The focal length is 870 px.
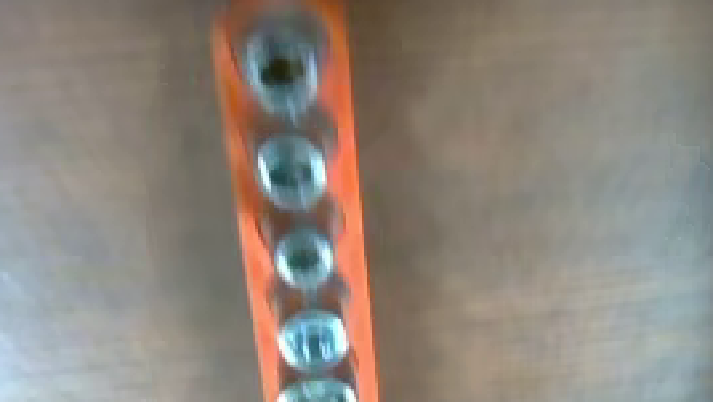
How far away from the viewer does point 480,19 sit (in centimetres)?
11.8

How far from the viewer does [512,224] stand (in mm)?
134

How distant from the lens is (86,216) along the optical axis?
0.431 feet

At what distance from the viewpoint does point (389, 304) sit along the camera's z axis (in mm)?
140

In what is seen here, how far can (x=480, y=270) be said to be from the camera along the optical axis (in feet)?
0.451

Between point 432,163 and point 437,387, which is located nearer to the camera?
point 432,163

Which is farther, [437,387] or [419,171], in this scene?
[437,387]

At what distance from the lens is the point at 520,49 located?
0.394ft

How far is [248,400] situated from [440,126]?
58 millimetres

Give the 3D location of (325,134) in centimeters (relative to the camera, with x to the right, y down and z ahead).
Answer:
(-0.3, -0.8, 10.7)

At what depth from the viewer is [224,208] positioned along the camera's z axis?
0.430 ft

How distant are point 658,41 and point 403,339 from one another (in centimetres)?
6.3

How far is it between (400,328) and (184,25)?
58mm

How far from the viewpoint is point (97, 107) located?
123mm

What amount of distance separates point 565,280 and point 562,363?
0.018 m

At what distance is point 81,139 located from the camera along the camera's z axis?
12.6 centimetres

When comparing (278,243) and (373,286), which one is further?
(373,286)

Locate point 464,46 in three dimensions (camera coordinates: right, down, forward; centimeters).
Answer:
(1.5, -2.1, 12.0)

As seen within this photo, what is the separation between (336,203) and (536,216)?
37mm

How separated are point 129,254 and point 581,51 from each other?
73mm

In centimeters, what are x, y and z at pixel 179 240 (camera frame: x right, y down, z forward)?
(-2.6, 0.6, 13.3)
